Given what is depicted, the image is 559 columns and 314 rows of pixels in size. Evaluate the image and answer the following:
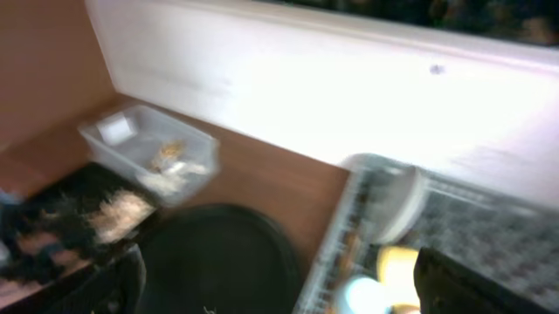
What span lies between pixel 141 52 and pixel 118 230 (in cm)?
55.3

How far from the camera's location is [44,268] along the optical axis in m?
0.369

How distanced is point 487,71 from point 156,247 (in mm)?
703

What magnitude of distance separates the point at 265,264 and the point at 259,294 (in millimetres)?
59

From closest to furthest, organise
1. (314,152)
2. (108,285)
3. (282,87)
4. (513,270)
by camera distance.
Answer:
(108,285)
(513,270)
(282,87)
(314,152)

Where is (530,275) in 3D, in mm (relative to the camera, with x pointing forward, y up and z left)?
(515, -219, -465)

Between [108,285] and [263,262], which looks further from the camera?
[263,262]

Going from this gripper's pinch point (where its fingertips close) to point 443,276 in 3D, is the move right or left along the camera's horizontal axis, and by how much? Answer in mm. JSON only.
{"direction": "right", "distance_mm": 46}

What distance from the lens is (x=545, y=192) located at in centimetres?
58.5

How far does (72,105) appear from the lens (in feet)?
3.083

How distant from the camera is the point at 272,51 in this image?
65.1 centimetres

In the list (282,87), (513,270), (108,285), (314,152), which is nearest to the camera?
(108,285)

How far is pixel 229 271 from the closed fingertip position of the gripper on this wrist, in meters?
0.504

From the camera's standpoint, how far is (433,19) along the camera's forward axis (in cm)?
52.7

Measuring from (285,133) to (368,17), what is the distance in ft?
1.165

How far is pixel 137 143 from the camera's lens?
0.812m

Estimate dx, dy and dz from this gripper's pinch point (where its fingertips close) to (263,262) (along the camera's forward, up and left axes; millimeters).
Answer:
(474, -180, 27)

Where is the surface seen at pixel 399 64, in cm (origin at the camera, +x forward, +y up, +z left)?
(53.9, 17.6, -23.4)

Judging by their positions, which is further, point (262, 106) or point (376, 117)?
point (262, 106)

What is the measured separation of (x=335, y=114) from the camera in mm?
683

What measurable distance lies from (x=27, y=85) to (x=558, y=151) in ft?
4.267

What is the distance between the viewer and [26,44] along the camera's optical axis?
78.1 centimetres

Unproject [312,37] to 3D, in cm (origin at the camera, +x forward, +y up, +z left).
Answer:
(58.7, 24.5, -7.3)

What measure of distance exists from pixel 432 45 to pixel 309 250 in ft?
1.491

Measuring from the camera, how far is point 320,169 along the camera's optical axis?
775mm

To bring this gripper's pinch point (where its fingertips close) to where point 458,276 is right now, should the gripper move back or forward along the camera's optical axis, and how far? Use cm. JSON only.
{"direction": "back", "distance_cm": 2.2}

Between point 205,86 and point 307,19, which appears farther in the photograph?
point 205,86
